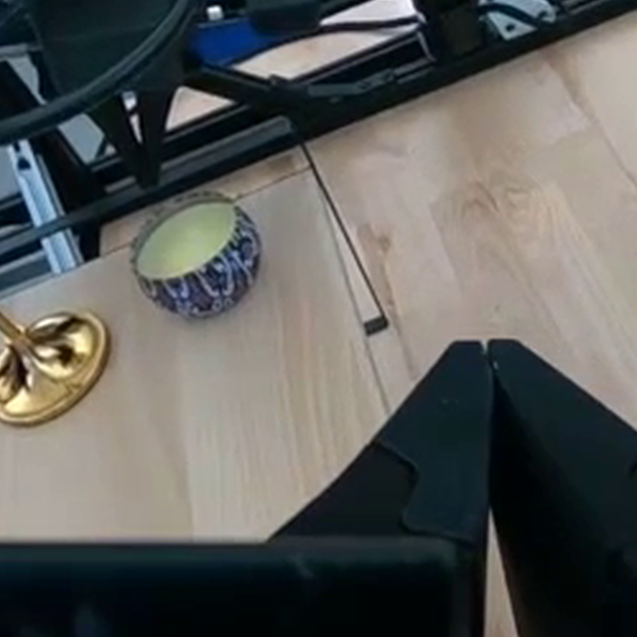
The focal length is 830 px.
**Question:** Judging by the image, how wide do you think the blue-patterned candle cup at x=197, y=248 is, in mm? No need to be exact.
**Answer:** About 60 millimetres, judging by the image.

